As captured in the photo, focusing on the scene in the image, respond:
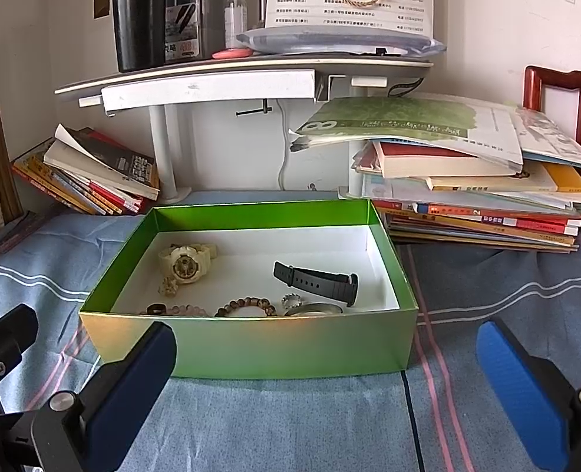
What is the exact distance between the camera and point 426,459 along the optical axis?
211 millimetres

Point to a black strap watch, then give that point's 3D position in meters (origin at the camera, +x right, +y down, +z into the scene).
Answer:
(316,280), at (0.026, 0.046, 0.369)

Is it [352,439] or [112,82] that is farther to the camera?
[112,82]

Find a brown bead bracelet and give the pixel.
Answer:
[246, 307]

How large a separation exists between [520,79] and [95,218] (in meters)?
0.82

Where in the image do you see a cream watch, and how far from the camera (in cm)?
(184,263), 41.0 cm

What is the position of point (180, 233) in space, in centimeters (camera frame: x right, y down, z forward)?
(-14.2, -0.3, 45.2)

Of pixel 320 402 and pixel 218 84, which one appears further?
pixel 218 84

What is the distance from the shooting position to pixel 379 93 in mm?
521

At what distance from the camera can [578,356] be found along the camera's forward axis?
257 mm

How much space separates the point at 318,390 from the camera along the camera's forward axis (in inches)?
11.04

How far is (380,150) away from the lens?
15.82 inches

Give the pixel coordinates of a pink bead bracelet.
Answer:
[184,310]

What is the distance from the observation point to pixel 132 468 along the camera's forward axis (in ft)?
0.70

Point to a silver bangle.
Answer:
[316,310]

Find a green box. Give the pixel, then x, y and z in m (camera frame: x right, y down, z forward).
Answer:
(251, 350), at (-0.031, 0.089, 0.271)

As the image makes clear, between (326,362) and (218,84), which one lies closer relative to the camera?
(326,362)

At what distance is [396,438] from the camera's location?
23.3 centimetres

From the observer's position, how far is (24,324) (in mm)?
125

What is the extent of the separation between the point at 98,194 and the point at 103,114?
212 mm

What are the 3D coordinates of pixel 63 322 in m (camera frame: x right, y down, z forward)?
(-0.269, 0.102, 0.358)

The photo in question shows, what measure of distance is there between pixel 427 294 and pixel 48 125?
2.641 ft

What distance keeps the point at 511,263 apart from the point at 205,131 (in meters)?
0.57
